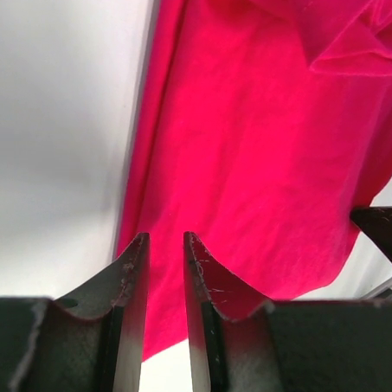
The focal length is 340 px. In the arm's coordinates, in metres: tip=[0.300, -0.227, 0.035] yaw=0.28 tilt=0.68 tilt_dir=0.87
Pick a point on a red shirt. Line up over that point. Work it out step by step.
Red shirt: at (261, 161)
Spot straight below the gripper: (148, 222)
Offset right in the image: about 0.077 m
Offset up in the image: about 0.011 m
Image right, in the arm's axes = (cos(yaw), sin(yaw)) = (cos(0.28), sin(0.28)) = (0.961, 0.276)
Image up, in the arm's axes = (-sin(yaw), cos(yaw)) = (-0.276, 0.961)
Move = offset right * image right + offset up * image up = 0.077 * (0.961, 0.276) + 0.011 * (-0.276, 0.961) = (0.071, 0.032) m
Goal = tip + move = (0.300, -0.227) + (0.071, 0.032) = (0.371, -0.195) m
Distance to move = sqrt(0.071^2 + 0.032^2) = 0.078 m
Lined up to begin with (within 0.02 m)? 0.078 >= 0.02, so no
